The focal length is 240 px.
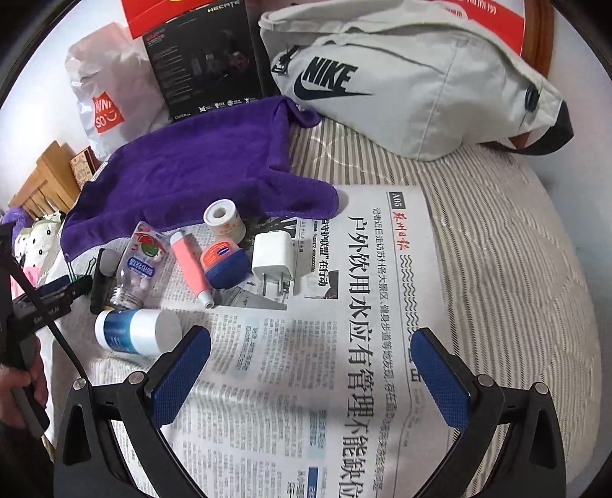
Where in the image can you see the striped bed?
[516,268]

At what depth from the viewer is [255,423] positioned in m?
0.115

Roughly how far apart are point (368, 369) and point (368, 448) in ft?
0.174

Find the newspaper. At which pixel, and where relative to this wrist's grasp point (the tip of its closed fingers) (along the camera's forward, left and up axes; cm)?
(344,345), offset (1.4, -2.1, -1.8)

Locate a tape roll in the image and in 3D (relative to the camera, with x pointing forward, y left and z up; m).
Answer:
[224,218], at (0.174, 0.068, 0.033)

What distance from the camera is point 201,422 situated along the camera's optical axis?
11.5 centimetres

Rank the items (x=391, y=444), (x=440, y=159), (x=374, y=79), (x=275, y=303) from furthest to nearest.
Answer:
(x=440, y=159) > (x=374, y=79) > (x=275, y=303) > (x=391, y=444)

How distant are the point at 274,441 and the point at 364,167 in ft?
0.856

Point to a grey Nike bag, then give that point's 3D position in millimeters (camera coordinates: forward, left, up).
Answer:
(402,84), at (170, -90, 172)

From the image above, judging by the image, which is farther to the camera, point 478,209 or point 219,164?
point 219,164

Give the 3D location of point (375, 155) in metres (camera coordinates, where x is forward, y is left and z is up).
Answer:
(0.250, -0.076, 0.124)

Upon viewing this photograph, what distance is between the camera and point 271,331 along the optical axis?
0.506ft

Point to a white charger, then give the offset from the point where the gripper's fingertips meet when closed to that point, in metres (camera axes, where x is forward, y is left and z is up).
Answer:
(272, 258), offset (0.028, 0.027, 0.038)

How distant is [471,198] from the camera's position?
206mm

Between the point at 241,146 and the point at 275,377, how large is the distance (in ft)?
0.896

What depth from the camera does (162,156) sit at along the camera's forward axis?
0.297m

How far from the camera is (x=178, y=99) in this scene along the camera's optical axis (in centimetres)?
32.9

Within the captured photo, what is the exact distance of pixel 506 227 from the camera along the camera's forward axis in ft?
0.608

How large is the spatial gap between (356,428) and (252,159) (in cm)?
27.6

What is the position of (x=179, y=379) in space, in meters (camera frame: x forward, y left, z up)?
(0.071, 0.051, -0.045)

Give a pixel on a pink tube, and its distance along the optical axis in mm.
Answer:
[189,268], 175 mm

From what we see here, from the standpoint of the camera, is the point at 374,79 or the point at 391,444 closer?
the point at 391,444

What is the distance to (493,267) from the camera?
0.536ft
